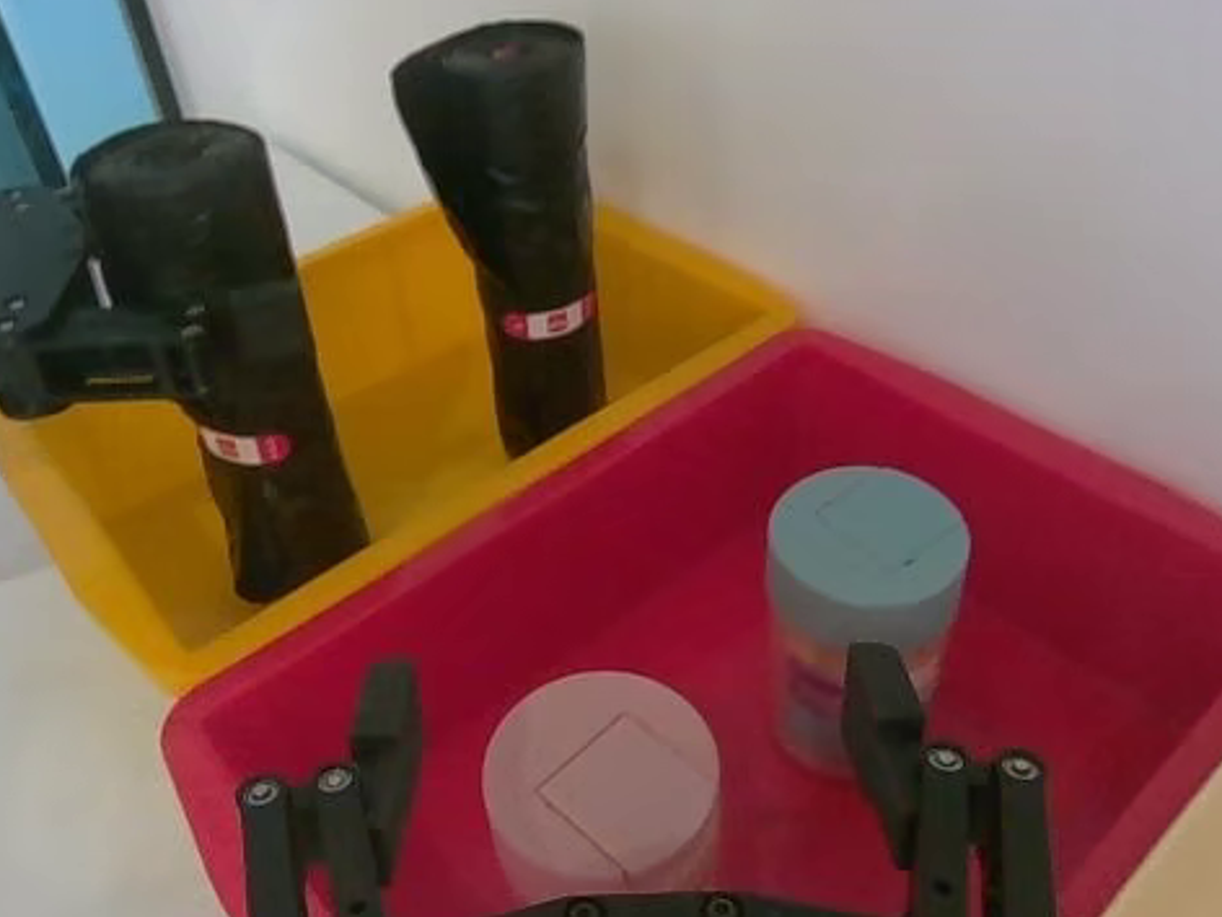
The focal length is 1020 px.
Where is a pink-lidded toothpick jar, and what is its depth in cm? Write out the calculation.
Location: (601, 796)
Edge pixels: (482, 793), (722, 771)
Size in pixels = √((722 − 482)² + (793 − 771)²) = 241 px
True size ≈ 4.9 cm
Depth = focal length × true size ÷ size in pixels = 1020 × 4.9 ÷ 241 = 20.7 cm
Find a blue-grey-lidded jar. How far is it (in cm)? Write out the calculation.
Location: (871, 615)
Edge pixels: (772, 619), (956, 619)
Size in pixels = 956 − 772 = 184 px
True size ≈ 4.4 cm
Depth = focal length × true size ÷ size in pixels = 1020 × 4.4 ÷ 184 = 24.4 cm
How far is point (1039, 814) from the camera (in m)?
0.14
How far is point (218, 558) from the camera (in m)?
0.38
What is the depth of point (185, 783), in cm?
23.0
